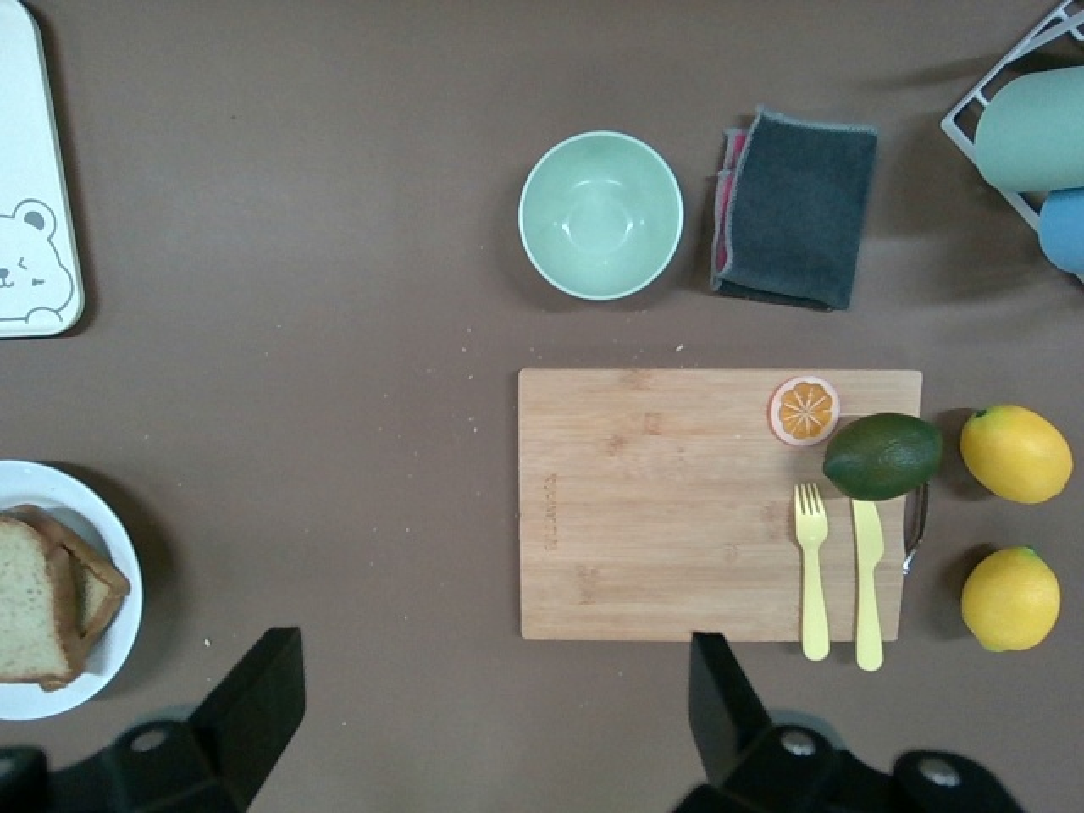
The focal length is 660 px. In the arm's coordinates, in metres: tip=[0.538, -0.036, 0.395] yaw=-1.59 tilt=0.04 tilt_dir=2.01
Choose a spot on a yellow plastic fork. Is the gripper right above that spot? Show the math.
Yellow plastic fork: pixel (810, 520)
Where the gripper would land: (546, 419)
Offset right in the image ≈ 0.217 m
Offset up in the image ≈ -0.086 m
Image right, in the arm's axes = (cos(yaw), sin(yaw)) = (cos(-1.59), sin(-1.59)) = (-0.019, -1.000)
Image up, in the arm's axes = (-sin(yaw), cos(yaw)) = (1.000, -0.019)
Move = offset right × image right + offset up × image up = 0.217 × (-0.019, -1.000) + (-0.086) × (1.000, -0.019) = (-0.090, -0.215) m
Goal = tip + move = (0.538, -0.036) + (-0.090, -0.215) = (0.448, -0.251) m
Distance to move = √((-0.090)² + (-0.215)²) = 0.233 m
Lined up (within 0.02 m)? 0.233 ≥ 0.02, so no
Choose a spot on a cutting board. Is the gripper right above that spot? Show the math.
Cutting board: pixel (656, 475)
Where the gripper would land: (546, 419)
Offset right in the image ≈ 0.091 m
Offset up in the image ≈ -0.048 m
Image right, in the arm's axes = (cos(yaw), sin(yaw)) = (cos(-1.59), sin(-1.59)) = (-0.019, -1.000)
Image up, in the arm's axes = (-sin(yaw), cos(yaw)) = (1.000, -0.019)
Move = offset right × image right + offset up × image up = 0.091 × (-0.019, -1.000) + (-0.048) × (1.000, -0.019) = (-0.050, -0.090) m
Goal = tip + move = (0.538, -0.036) + (-0.050, -0.090) = (0.488, -0.126) m
Distance to move = √((-0.050)² + (-0.090)²) = 0.103 m
Lined up (within 0.02 m)? 0.103 ≥ 0.02, so no
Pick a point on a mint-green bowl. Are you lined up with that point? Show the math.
Mint-green bowl: pixel (600, 202)
Where the gripper would land: (546, 419)
Offset right in the image ≈ 0.045 m
Offset up in the image ≈ 0.171 m
Image right, in the arm's axes = (cos(yaw), sin(yaw)) = (cos(-1.59), sin(-1.59)) = (-0.019, -1.000)
Image up, in the arm's axes = (-sin(yaw), cos(yaw)) = (1.000, -0.019)
Move = offset right × image right + offset up × image up = 0.045 × (-0.019, -1.000) + 0.171 × (1.000, -0.019) = (0.170, -0.048) m
Goal = tip + move = (0.538, -0.036) + (0.170, -0.048) = (0.708, -0.084) m
Distance to move = √(0.170² + (-0.048)²) = 0.177 m
Lined up (within 0.02 m)? 0.177 ≥ 0.02, so no
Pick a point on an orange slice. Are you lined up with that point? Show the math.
Orange slice: pixel (803, 410)
Where the gripper would land: (546, 419)
Offset right in the image ≈ 0.209 m
Offset up in the image ≈ 0.005 m
Image right, in the arm's axes = (cos(yaw), sin(yaw)) = (cos(-1.59), sin(-1.59)) = (-0.019, -1.000)
Image up, in the arm's axes = (-sin(yaw), cos(yaw)) = (1.000, -0.019)
Move = offset right × image right + offset up × image up = 0.209 × (-0.019, -1.000) + 0.005 × (1.000, -0.019) = (0.001, -0.209) m
Goal = tip + move = (0.538, -0.036) + (0.001, -0.209) = (0.539, -0.245) m
Distance to move = √(0.001² + (-0.209)²) = 0.209 m
Lined up (within 0.02 m)? 0.209 ≥ 0.02, so no
